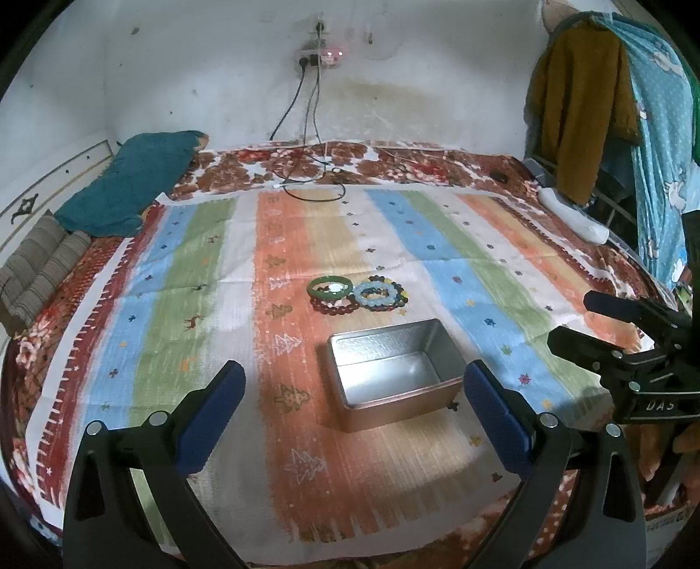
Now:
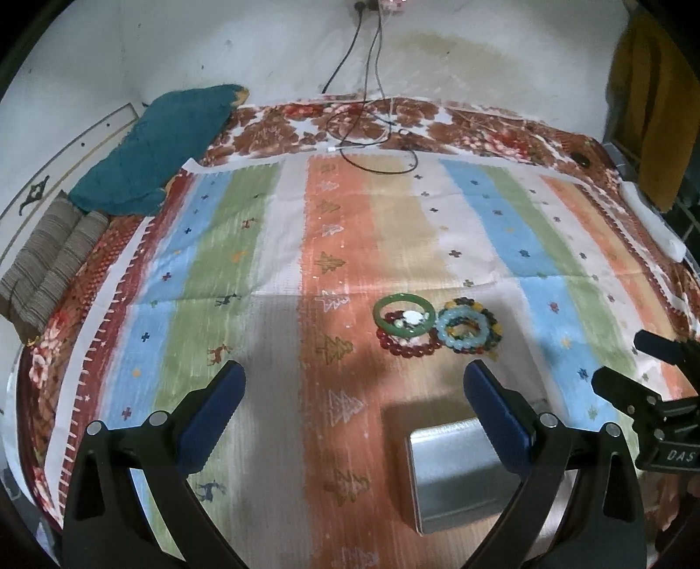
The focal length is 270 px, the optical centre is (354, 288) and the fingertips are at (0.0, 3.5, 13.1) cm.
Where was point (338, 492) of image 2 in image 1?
[285, 402]
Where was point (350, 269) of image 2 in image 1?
[290, 264]
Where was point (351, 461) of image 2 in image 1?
[294, 378]
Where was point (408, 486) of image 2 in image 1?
[338, 393]
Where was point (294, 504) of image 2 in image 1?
[251, 419]
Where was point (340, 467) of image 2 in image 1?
[285, 382]
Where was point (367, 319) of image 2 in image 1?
[303, 293]
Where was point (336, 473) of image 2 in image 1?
[282, 387]
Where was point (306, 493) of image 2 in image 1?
[260, 405]
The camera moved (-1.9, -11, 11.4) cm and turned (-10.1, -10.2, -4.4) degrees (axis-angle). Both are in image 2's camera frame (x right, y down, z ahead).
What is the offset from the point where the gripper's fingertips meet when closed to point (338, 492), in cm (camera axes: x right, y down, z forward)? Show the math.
Match in image 1: (285, 402)
Lens distortion: too large to triangulate
Depth ≈ 19.3 cm
Right of the camera ≈ -1.4 cm
Down from the camera ≈ 18.4 cm
From the fingertips = (right, down, depth) - fingertips = (-1.4, 18.4, 19.3) - (0.0, 3.5, 13.1) = (-1.4, 14.9, 6.2) cm
Would the fingertips close on that exact spot? no
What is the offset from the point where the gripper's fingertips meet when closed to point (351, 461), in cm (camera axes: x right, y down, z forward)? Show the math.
Match in image 1: (294, 378)
Lens distortion: too large to triangulate
Depth ≈ 21.4 cm
Right of the camera ≈ -0.3 cm
Down from the camera ≈ 16.1 cm
From the fingertips = (right, down, depth) - fingertips = (-0.3, 16.1, 21.4) - (0.0, 3.5, 13.1) = (-0.3, 12.6, 8.3) cm
Would the fingertips close on that exact spot? no
